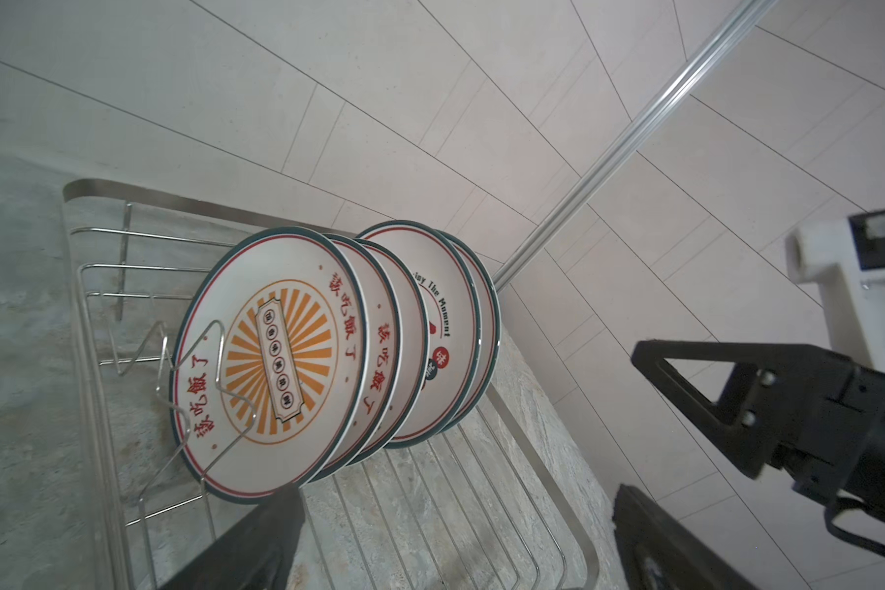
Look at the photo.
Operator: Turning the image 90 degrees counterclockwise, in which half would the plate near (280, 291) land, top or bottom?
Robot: bottom
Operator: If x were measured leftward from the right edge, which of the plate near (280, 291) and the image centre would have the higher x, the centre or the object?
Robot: the object
